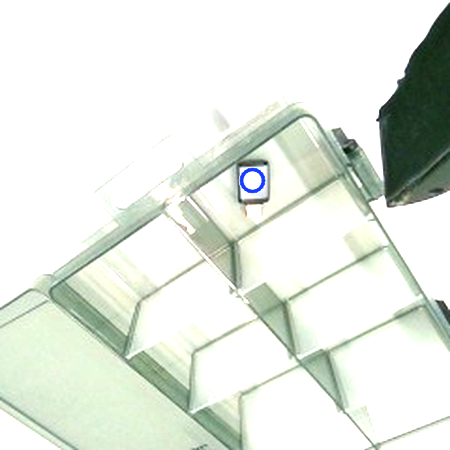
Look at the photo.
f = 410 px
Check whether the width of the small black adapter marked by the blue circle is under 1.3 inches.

yes

